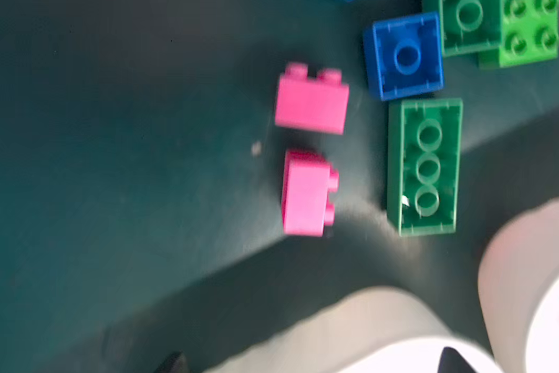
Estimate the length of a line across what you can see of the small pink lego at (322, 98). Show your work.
Actual size ≈ 3.2 cm
Edge pixels: (277, 93), (347, 102)
Apparent size = √((347 - 277)² + (102 - 93)²) = 71 px
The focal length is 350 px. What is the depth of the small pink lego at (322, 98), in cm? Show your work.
Distance from the camera = focal length × actual size / apparent size = 350 × 3.2 / 71 = 15.8 cm
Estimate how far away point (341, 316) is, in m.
0.199
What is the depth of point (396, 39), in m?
0.171
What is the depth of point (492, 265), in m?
0.210
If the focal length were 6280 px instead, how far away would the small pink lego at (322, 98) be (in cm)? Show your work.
Distance from the camera = focal length × actual size / apparent size = 6280 × 3.2 / 71 = 283.0 cm
